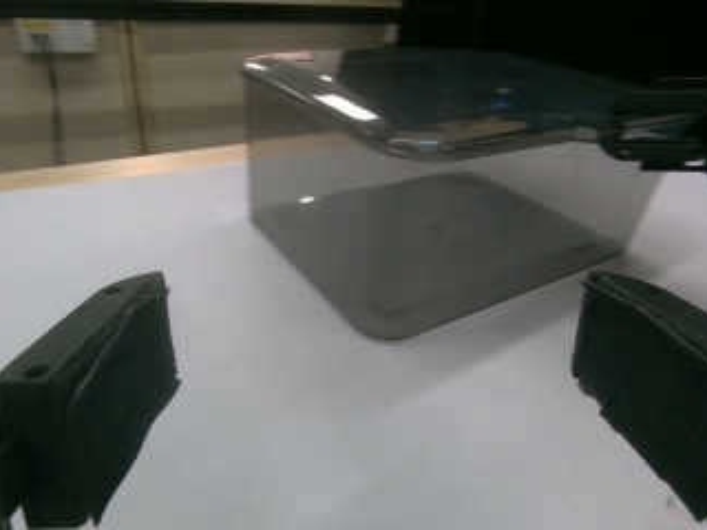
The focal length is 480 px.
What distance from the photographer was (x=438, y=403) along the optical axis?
210 millimetres

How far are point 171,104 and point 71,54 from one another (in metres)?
0.300

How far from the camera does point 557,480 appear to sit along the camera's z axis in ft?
0.606

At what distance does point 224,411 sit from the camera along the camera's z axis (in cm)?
19.2

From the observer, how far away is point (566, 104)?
0.813 ft

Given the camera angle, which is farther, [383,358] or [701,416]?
[383,358]

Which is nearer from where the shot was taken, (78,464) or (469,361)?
(78,464)

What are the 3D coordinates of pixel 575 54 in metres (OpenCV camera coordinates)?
(0.605, -0.578, 1.346)

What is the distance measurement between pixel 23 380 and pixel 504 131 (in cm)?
19.6

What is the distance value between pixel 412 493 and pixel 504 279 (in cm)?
13.3

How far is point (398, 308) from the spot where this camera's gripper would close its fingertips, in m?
0.117

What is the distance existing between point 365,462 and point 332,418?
0.92 inches

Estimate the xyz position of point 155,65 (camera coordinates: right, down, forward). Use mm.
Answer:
(-570, -576, 1344)

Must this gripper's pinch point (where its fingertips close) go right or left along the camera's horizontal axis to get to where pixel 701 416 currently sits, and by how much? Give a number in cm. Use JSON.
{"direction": "right", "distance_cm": 4.5}

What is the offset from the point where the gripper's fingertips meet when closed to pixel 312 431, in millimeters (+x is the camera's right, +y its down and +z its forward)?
(-19, 59, 76)

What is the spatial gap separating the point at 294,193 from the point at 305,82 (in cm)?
5.8

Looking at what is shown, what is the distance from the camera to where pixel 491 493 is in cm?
17.7

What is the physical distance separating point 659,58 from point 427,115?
128.3 centimetres

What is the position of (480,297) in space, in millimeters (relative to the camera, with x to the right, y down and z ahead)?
(67, 17, 260)

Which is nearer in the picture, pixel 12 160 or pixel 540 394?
pixel 540 394

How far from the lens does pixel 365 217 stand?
8.42 inches

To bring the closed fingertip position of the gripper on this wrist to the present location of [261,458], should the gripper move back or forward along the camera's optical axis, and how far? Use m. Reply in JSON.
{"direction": "forward", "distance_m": 0.063}

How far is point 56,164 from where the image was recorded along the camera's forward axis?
50.75 inches

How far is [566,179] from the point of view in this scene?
0.810 ft

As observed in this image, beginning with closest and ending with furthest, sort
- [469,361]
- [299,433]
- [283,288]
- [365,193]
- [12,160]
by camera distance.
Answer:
[299,433] → [365,193] → [469,361] → [283,288] → [12,160]

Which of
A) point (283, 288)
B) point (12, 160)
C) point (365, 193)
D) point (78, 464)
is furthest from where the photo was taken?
point (12, 160)

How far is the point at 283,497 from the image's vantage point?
0.165 meters
